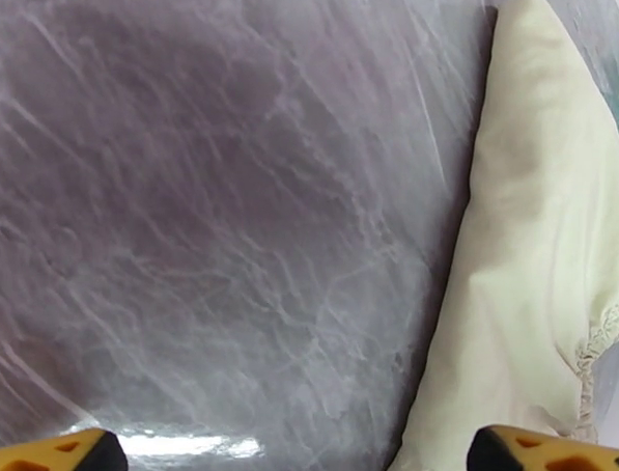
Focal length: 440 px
Weighing the spot at pixel column 298, row 60 against the spot at pixel column 556, row 288 for camera distance, the nearer is the spot at pixel column 298, row 60.
The front-to-back separation from the spot at pixel column 547, row 171 back to the spot at pixel column 607, row 19 is seventeen centimetres.
In camera coordinates, the spot at pixel column 489, row 222 has a depth of sixteen centimetres.
A string stretched from the spot at pixel column 489, row 222 to the spot at pixel column 452, row 244 would measure two centimetres.
